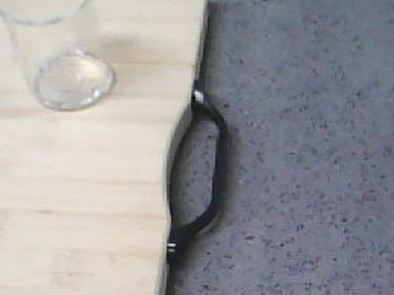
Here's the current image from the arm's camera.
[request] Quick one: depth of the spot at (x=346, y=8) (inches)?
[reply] 18.2 inches
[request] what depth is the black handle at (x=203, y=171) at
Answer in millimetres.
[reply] 383 millimetres
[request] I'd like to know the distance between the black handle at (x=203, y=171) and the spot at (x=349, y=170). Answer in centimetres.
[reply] 7.5 centimetres
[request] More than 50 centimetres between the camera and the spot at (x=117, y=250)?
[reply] nope
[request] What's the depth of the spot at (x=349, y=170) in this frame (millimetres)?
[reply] 376 millimetres
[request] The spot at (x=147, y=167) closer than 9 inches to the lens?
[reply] nope
